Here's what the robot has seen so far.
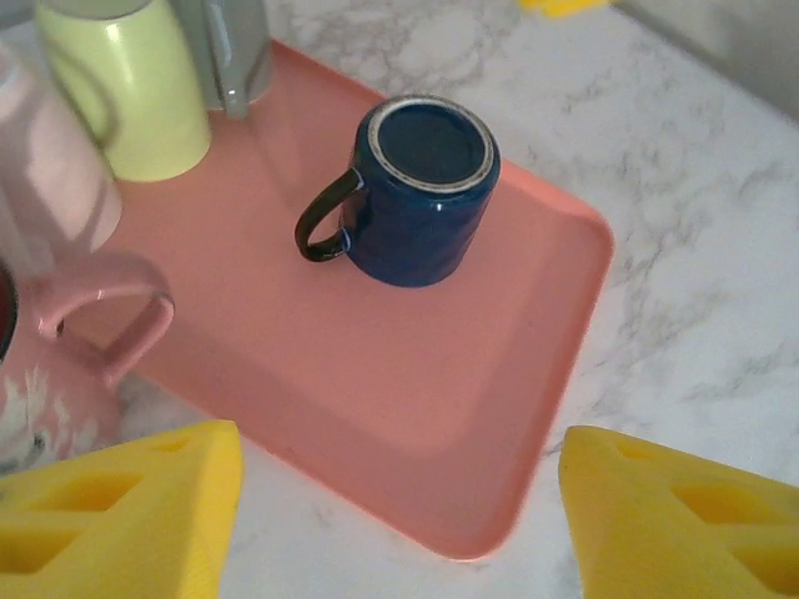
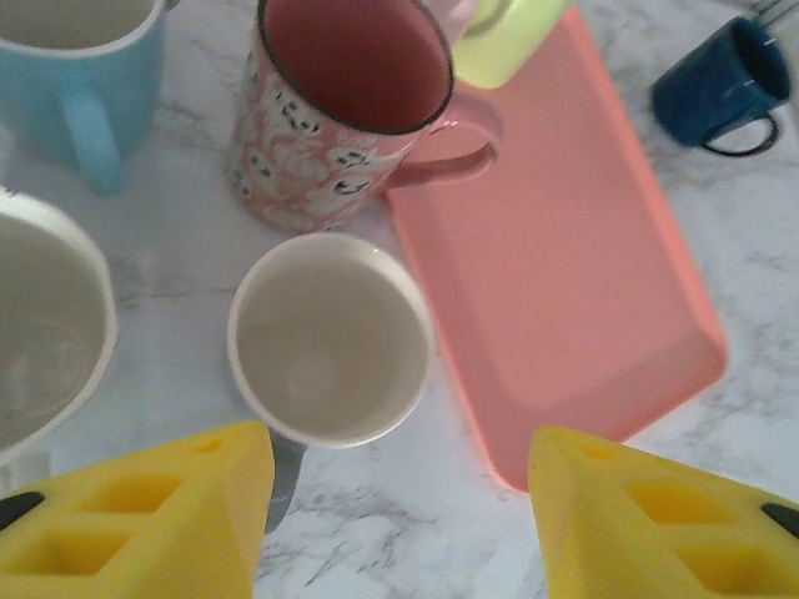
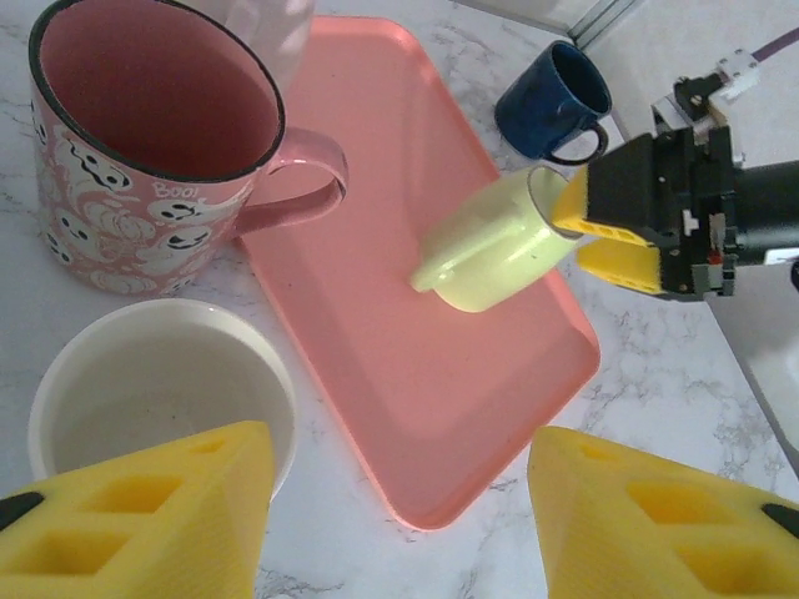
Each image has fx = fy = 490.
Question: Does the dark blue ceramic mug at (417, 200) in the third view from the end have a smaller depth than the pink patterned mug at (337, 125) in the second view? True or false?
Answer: False

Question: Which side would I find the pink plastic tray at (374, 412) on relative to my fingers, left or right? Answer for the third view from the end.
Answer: left

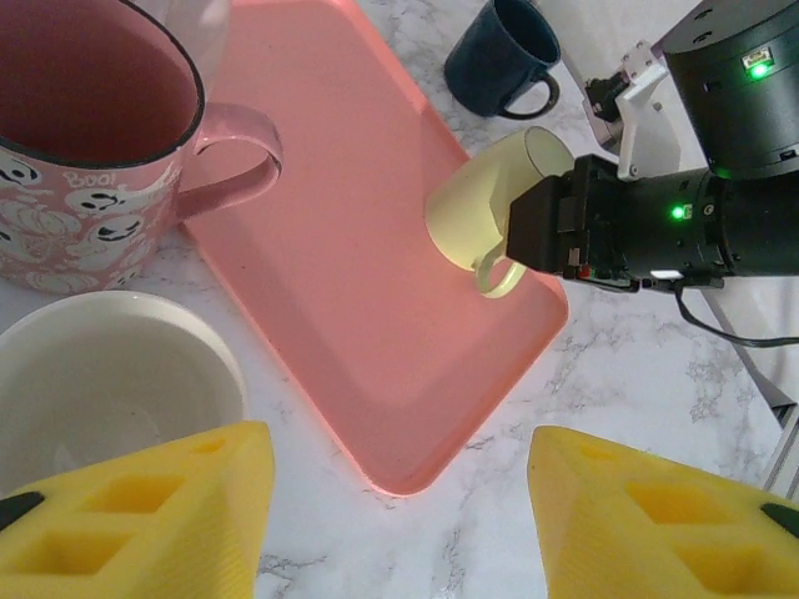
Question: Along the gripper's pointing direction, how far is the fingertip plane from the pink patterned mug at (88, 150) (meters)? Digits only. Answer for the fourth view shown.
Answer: 0.191

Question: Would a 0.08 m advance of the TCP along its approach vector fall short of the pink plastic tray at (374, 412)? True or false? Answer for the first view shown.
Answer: True

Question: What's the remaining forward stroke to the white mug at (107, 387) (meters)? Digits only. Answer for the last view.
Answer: 0.100

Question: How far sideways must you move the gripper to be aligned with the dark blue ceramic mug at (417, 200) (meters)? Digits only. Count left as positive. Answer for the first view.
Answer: -0.006

